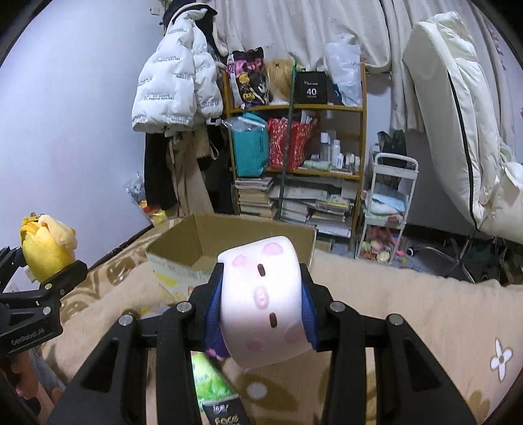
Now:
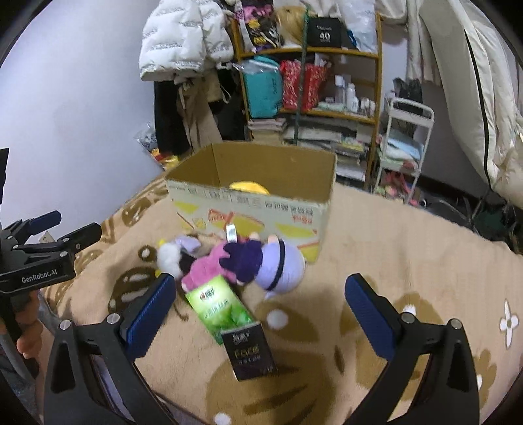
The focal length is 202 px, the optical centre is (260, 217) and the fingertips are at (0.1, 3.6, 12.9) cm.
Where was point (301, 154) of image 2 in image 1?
[281, 229]
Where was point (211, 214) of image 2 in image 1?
[190, 290]
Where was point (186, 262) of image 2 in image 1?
[166, 334]
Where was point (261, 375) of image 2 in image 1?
out of view
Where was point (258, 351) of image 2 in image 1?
[238, 420]
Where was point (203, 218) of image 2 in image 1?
[183, 293]
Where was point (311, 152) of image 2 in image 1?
[291, 227]
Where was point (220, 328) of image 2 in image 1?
[201, 398]
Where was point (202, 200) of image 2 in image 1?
[181, 277]
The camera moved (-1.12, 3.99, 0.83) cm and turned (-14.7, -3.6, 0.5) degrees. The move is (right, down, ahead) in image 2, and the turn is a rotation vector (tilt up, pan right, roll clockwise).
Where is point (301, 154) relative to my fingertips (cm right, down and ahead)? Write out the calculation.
In image 1: (281, 229)
Lens distortion: too large to triangulate
Depth by eye ≈ 32.7 cm
Right of the camera ≈ 7.1 cm
Down from the camera ≈ -10.6 cm
Offset = (right, down, depth) − fingertips = (7.1, -10.6, 32.7) − (0.1, 3.6, 12.9) = (7.0, -14.2, 19.8) cm
Between the fingers? no
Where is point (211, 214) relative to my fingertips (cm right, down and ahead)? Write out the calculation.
In image 1: (190, 290)
Lens distortion: too large to triangulate
Depth by eye ≈ 29.3 cm
Right of the camera = (x − centre x) × depth / focal length = (211 − 260) × 29.3 / 202 = -7.1 cm
Down from the camera = (y − centre y) × depth / focal length = (214 − 217) × 29.3 / 202 = -0.4 cm
Offset = (right, down, depth) − fingertips = (-7.1, -0.4, 29.3) − (0.1, 3.6, 12.9) = (-7.2, -4.0, 16.4) cm
Between the fingers? no
